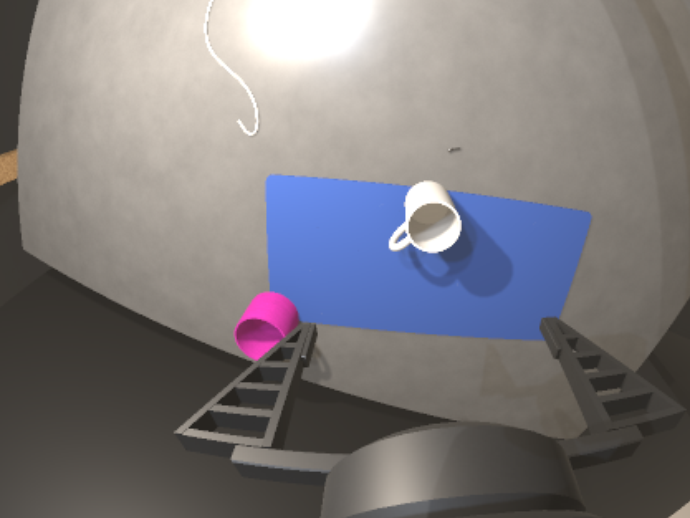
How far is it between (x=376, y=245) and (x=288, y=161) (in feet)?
0.593

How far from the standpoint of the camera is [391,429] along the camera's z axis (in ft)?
2.560

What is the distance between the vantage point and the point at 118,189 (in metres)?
0.575

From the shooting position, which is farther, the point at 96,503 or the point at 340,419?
the point at 340,419

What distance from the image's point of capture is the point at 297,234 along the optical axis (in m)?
0.559

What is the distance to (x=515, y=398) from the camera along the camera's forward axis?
0.654 meters

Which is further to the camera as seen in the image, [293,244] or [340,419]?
[340,419]

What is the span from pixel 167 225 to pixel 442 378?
56.9 cm

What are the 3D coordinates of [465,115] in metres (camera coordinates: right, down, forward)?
(0.159, -0.197, 0.451)

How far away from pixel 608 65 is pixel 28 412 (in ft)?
3.794

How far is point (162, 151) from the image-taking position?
1.752 feet

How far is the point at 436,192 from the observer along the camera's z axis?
0.439 metres

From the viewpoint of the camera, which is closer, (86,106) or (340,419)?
(86,106)

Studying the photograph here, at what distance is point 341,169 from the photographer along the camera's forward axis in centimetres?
51.0

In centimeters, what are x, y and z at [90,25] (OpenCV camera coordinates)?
(-47.2, -40.0, 45.1)

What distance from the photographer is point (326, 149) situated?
501 millimetres

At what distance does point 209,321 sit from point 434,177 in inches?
18.96
